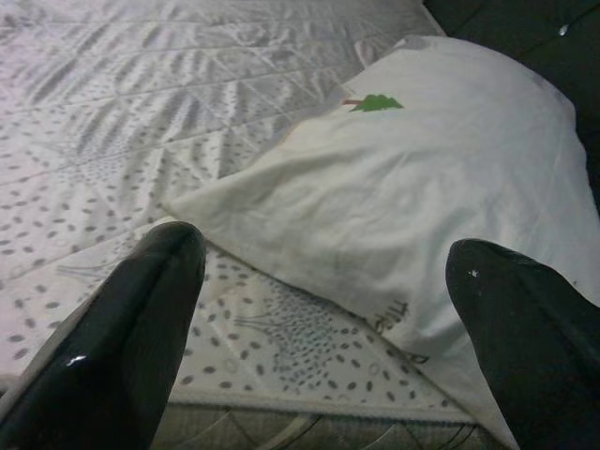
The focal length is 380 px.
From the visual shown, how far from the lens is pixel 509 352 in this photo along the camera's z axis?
0.075 metres

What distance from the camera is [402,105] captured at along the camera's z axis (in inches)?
13.33

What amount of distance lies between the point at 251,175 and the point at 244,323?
0.391 feet

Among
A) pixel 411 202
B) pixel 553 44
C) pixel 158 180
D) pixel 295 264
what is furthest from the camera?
pixel 553 44

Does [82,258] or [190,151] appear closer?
[82,258]

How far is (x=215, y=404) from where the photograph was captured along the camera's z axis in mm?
265

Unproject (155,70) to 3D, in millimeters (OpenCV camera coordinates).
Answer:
(-205, -211, 517)

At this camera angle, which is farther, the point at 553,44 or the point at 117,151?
the point at 553,44

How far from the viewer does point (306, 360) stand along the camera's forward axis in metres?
0.304

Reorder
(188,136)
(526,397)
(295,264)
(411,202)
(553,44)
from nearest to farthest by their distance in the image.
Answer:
(526,397) → (411,202) → (295,264) → (188,136) → (553,44)

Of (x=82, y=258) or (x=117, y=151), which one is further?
(x=117, y=151)

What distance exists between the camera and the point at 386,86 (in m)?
0.370

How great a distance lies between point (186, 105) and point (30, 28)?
0.767 ft

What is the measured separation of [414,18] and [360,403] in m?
1.105

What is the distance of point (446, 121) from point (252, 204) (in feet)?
0.587

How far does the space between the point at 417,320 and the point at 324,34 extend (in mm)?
713

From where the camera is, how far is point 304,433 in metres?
0.282

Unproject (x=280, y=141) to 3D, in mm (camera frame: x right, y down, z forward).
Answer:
(-22, -75, 339)

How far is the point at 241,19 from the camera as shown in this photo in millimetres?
725

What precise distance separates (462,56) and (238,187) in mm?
319

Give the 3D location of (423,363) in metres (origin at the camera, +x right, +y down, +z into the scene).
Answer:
(0.094, 0.110, 0.306)

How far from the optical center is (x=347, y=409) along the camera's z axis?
28.9cm

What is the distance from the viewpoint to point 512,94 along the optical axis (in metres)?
0.394
